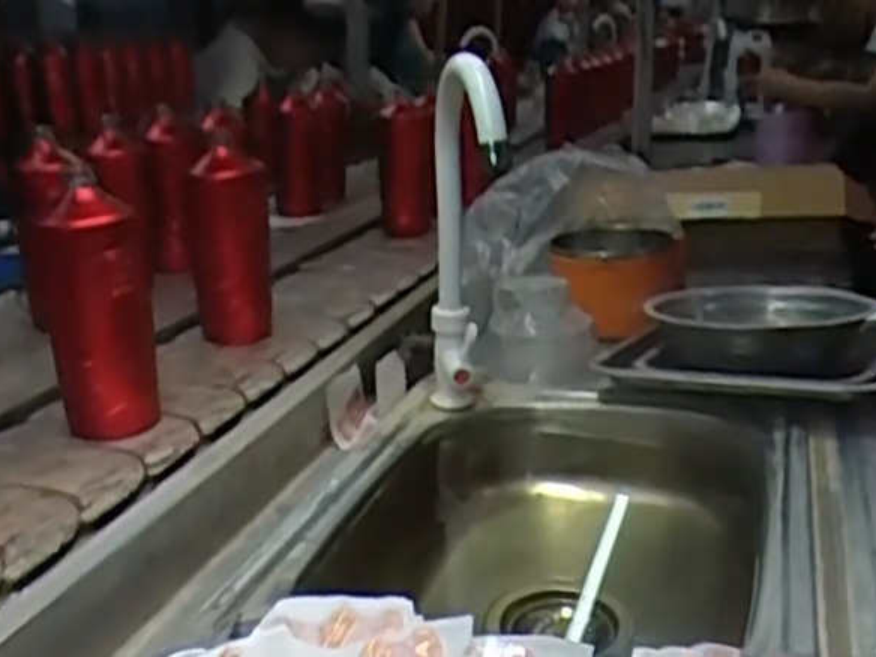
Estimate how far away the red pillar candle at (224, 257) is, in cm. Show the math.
Opposite edges: (225, 144), (233, 346)
Physical size ≈ 20.9 cm
Size in the image = √((233 - 225)² + (346 - 144)²) = 202 px
Focal length ≈ 1050 px
Depth = focal length · physical size / size in the image = 1050 · 20.9 / 202 = 108.6 cm
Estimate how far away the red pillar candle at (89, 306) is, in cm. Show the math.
Opposite edges: (52, 138), (97, 440)
Physical size ≈ 24.6 cm
Size in the image = √((97 - 52)² + (440 - 138)²) = 305 px
Depth = focal length · physical size / size in the image = 1050 · 24.6 / 305 = 84.7 cm
